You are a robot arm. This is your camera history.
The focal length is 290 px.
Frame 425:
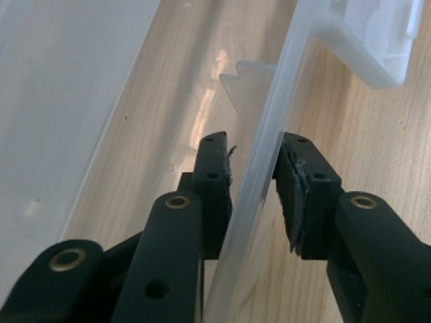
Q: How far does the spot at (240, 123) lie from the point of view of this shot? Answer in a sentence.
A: The distance between the camera and the spot at (240, 123) comes out to 0.181 m.
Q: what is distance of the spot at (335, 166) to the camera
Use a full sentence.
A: Looking through the camera, the spot at (335, 166) is about 0.160 m away.
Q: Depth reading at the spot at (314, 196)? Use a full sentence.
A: From the lens, the spot at (314, 196) is about 0.075 m away.
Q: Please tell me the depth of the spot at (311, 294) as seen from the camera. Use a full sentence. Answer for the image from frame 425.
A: From the look of it, the spot at (311, 294) is 0.146 m from the camera.
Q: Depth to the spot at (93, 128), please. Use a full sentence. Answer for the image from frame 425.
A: The picture puts the spot at (93, 128) at a depth of 0.211 m.
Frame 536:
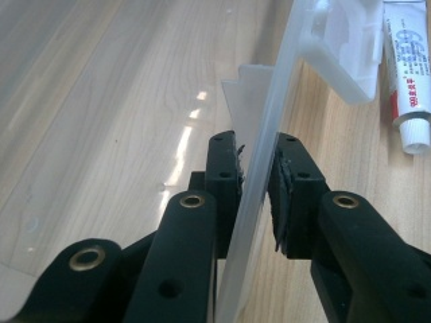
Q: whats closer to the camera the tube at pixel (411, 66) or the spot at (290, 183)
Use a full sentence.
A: Of the spot at (290, 183) and the tube at pixel (411, 66), the one nearer the lens is the spot at (290, 183).
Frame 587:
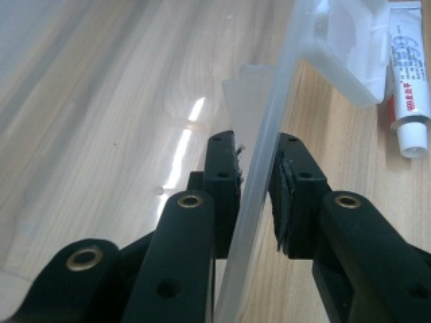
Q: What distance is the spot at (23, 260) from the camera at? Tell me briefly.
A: The scene depth at the spot at (23, 260) is 0.184 m.
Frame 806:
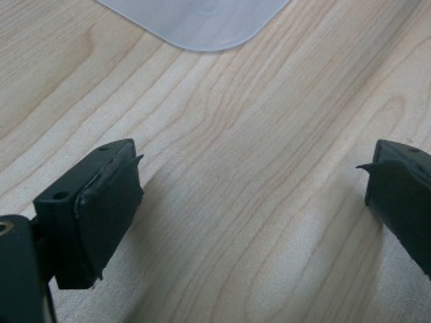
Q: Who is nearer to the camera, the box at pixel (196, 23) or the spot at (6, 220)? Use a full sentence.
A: In this photo, of the box at pixel (196, 23) and the spot at (6, 220), the one closer to the camera is the spot at (6, 220).
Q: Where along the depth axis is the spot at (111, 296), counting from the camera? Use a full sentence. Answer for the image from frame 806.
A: The range from the camera to the spot at (111, 296) is 0.089 m.
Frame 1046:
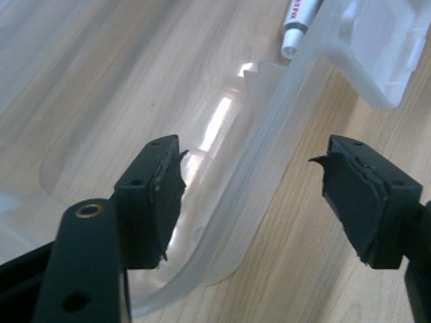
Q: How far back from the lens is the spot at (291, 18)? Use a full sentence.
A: Along the camera's viewing axis, the spot at (291, 18) is 0.205 m out.
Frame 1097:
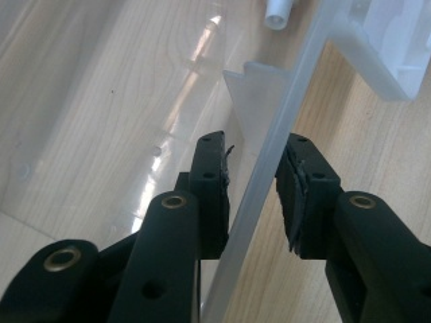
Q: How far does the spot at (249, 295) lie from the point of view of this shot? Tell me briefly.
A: The spot at (249, 295) sits 0.153 m from the camera.
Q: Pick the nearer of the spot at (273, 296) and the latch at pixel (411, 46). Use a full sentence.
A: In this photo, of the spot at (273, 296) and the latch at pixel (411, 46), the one closer to the camera is the latch at pixel (411, 46).
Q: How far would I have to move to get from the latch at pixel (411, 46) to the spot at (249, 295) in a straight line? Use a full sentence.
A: A string stretched from the latch at pixel (411, 46) to the spot at (249, 295) would measure 0.138 m.
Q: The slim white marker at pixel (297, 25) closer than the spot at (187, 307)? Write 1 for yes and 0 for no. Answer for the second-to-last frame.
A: 0
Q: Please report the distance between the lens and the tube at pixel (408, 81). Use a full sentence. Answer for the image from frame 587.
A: Seen from the camera, the tube at pixel (408, 81) lies at a depth of 0.171 m.
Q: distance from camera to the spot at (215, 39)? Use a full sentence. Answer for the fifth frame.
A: From the lens, the spot at (215, 39) is about 0.242 m away.
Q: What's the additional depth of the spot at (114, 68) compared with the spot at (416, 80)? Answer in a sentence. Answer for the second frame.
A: The depth of the spot at (114, 68) minus the depth of the spot at (416, 80) comes out to 0.076 m.
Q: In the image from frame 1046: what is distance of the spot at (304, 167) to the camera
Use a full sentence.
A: The camera sees the spot at (304, 167) at a depth of 0.187 m.
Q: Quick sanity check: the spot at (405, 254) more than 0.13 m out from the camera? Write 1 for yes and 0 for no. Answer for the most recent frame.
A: 0
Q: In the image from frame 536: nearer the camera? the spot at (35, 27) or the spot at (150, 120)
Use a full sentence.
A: Of the two, the spot at (35, 27) and the spot at (150, 120), the one nearest the camera is the spot at (150, 120).
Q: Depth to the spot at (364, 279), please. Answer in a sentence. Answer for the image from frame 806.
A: The distance between the camera and the spot at (364, 279) comes out to 0.088 m.
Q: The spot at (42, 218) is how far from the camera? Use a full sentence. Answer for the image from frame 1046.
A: The spot at (42, 218) has a depth from the camera of 0.218 m.
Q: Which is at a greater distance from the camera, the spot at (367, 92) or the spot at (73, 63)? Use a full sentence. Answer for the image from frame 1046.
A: Of the two, the spot at (367, 92) and the spot at (73, 63), the farther is the spot at (73, 63).
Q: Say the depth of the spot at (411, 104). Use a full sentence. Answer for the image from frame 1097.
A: From the look of it, the spot at (411, 104) is 0.159 m from the camera.
